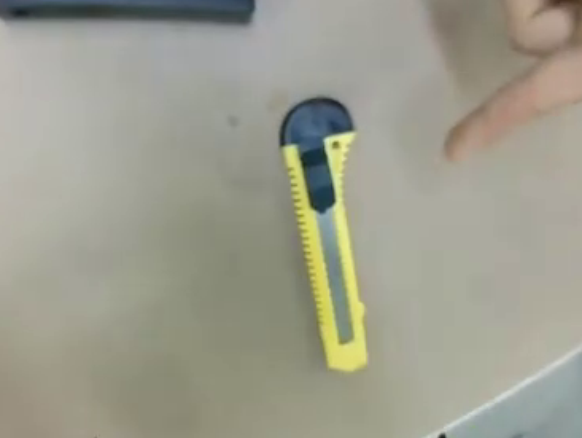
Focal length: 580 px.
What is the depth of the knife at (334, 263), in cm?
30.9
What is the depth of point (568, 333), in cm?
34.1
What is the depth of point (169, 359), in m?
0.304
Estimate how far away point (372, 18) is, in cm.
26.7
